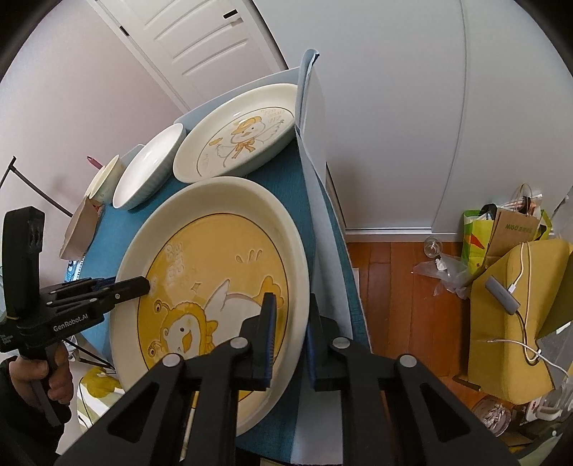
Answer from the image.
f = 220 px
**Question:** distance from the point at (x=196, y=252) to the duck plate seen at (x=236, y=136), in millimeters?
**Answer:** 169 mm

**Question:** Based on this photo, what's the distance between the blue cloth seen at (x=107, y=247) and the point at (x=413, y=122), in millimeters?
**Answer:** 703 mm

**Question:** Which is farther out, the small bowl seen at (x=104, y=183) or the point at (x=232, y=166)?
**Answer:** The small bowl seen at (x=104, y=183)

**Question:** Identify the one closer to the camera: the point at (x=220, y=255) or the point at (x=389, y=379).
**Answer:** The point at (x=389, y=379)

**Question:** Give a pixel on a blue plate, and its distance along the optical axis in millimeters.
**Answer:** Not in this picture

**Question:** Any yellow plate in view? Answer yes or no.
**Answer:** Yes

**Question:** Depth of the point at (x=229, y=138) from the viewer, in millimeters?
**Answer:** 268 mm

